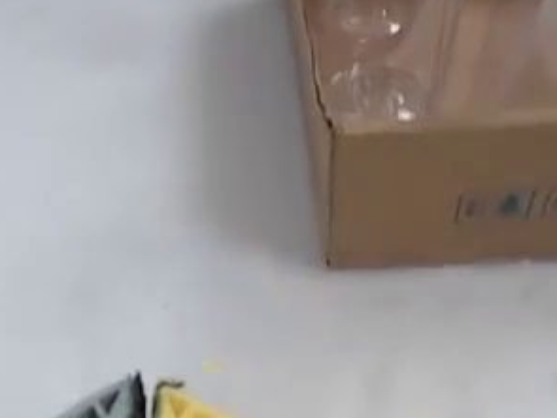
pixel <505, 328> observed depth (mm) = 231
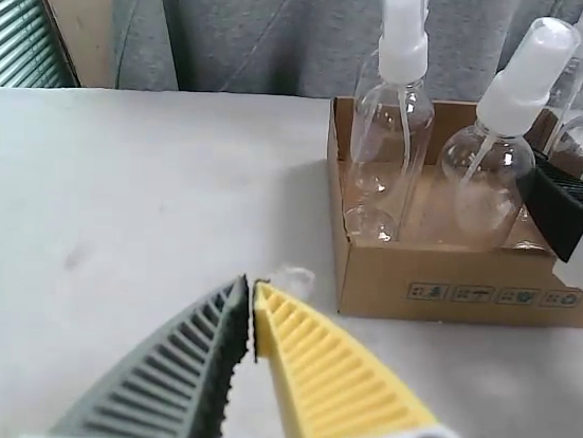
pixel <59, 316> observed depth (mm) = 254
